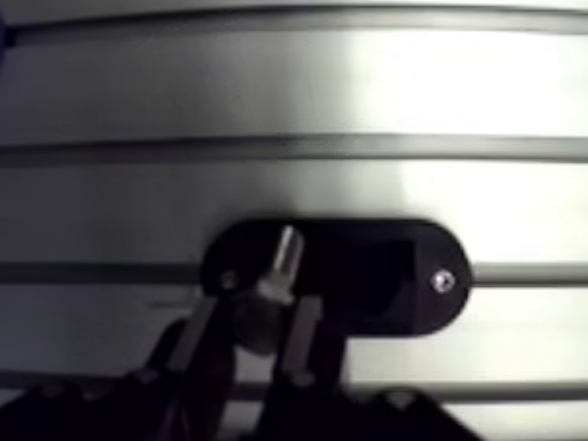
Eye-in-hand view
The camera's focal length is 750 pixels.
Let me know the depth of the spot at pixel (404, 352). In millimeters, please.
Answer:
293 millimeters
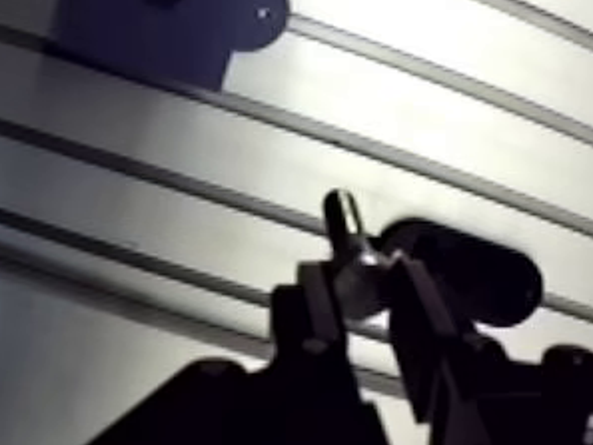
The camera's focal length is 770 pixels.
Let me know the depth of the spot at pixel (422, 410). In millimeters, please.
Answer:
150 millimeters
